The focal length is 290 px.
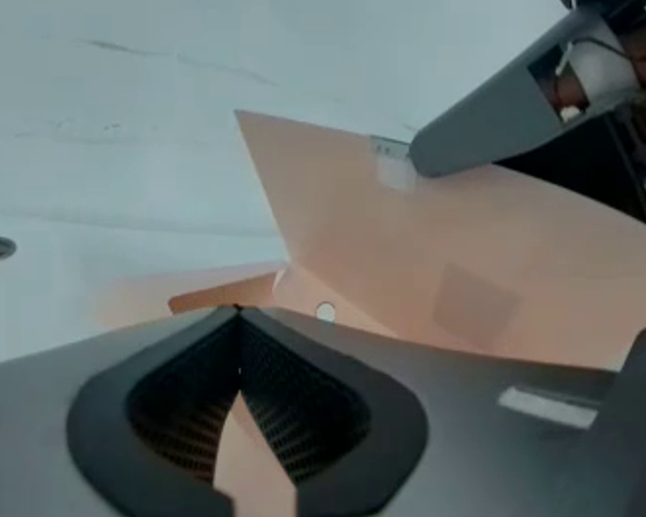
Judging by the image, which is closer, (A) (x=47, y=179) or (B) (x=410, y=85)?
(A) (x=47, y=179)

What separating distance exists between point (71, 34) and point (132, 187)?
276 millimetres

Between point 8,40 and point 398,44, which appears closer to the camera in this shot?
point 8,40

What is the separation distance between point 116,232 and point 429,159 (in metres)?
0.480

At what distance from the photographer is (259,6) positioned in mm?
388

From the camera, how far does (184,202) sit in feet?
1.608

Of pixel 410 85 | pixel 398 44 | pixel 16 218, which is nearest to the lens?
pixel 16 218

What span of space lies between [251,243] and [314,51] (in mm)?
408

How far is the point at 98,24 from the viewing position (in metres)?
0.257

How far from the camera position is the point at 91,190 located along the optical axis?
37.9 centimetres

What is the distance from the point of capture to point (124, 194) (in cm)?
41.7

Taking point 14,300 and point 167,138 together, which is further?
point 167,138

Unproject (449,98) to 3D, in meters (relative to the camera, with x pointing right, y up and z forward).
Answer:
(0.403, 0.444, 0.803)

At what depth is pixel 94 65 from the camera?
288mm

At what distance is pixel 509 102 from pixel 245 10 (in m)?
0.503

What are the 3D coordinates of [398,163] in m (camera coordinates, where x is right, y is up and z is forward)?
(0.046, 0.054, 0.172)

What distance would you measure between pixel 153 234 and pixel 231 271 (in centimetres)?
22.0

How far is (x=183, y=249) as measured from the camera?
0.460 metres

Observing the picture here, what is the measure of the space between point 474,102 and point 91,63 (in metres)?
0.494

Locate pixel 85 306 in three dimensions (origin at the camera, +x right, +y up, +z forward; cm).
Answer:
(-25.5, -7.2, 27.1)

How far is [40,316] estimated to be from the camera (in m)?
0.226

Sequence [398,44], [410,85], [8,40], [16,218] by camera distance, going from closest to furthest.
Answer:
1. [8,40]
2. [16,218]
3. [398,44]
4. [410,85]

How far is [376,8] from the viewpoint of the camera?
528 millimetres
